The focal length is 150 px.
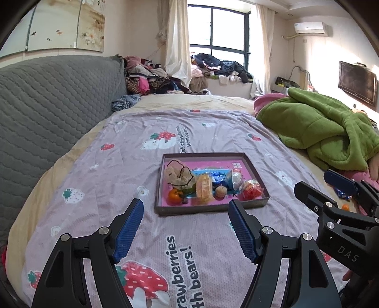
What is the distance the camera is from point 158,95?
156.8 centimetres

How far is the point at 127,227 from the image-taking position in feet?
0.271

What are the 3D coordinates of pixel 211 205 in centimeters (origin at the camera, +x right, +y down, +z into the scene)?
(5.7, 10.0, 33.5)

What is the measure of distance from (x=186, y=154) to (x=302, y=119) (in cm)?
62.4

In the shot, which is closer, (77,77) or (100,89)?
(77,77)

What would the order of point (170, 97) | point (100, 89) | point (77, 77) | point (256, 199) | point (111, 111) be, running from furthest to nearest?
point (170, 97) → point (111, 111) → point (100, 89) → point (77, 77) → point (256, 199)

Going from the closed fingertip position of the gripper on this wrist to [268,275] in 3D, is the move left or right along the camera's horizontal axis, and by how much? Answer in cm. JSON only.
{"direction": "right", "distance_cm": 3.7}

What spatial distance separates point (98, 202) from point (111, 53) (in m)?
2.017

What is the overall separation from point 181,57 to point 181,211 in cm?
250.0

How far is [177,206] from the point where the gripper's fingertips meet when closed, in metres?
0.247

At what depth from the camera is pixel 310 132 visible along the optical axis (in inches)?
20.44

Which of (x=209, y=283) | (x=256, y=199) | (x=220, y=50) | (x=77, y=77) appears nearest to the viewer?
(x=209, y=283)

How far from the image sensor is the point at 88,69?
2.484 ft

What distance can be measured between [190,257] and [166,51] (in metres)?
2.735

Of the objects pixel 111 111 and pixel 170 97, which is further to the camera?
pixel 170 97

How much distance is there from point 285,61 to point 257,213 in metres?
3.522

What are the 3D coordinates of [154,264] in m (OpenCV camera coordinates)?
(-0.066, 0.203, 0.236)

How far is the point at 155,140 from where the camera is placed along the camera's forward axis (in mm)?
637

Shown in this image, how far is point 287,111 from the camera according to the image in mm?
646

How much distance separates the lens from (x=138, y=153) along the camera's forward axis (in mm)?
548

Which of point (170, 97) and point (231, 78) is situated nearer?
point (170, 97)

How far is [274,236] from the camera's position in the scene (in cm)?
6.7

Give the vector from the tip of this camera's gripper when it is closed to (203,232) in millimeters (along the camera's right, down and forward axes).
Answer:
(36, 122, 169)

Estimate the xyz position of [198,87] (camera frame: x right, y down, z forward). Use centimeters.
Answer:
(21.8, -139.5, 246.5)

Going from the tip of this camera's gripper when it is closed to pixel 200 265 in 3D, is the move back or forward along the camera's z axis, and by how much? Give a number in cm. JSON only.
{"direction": "forward", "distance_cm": 10.1}

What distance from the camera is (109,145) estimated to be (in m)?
0.590

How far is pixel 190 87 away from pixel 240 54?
5.699ft
